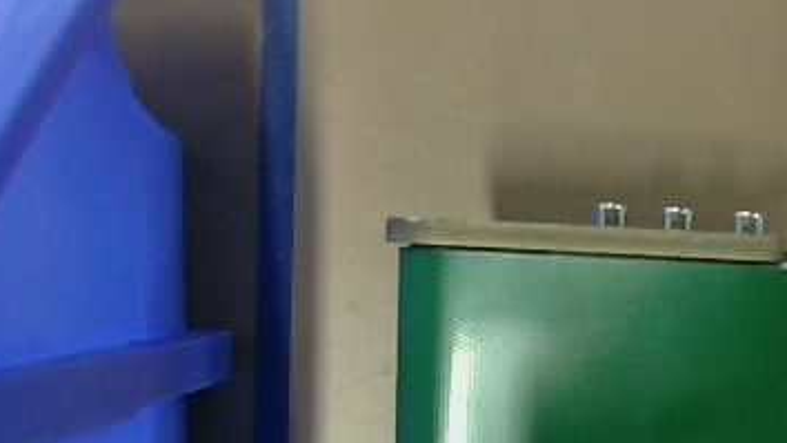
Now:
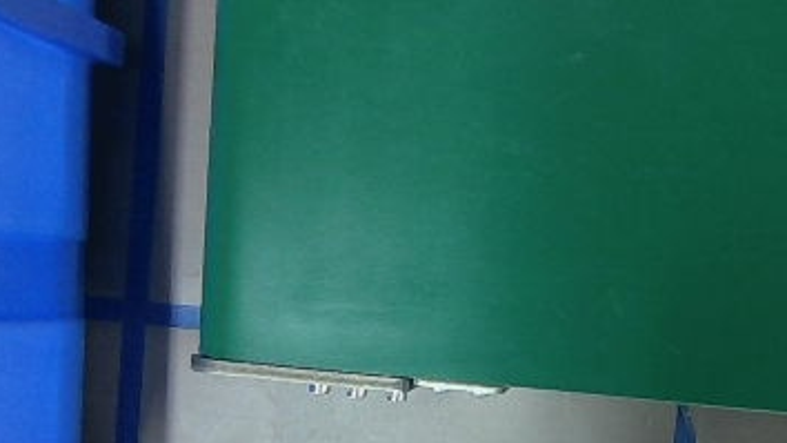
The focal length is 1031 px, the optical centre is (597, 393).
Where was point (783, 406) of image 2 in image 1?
out of view
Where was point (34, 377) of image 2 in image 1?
out of view
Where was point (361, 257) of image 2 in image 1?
out of view
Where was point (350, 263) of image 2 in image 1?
out of view
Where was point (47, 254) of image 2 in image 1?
out of view
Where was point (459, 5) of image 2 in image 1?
out of view
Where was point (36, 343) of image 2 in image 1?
out of view
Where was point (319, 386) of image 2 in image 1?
out of view
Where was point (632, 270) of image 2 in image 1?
out of view
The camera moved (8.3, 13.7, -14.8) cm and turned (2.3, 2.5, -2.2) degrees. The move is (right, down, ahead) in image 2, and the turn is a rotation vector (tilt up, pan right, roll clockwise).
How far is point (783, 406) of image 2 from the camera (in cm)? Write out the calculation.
In image 1: out of view, so can't triangulate
Depth by eye ~ 37.4 cm
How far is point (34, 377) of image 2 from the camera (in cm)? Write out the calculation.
In image 1: out of view, so can't triangulate
Depth by eye ~ 39.6 cm
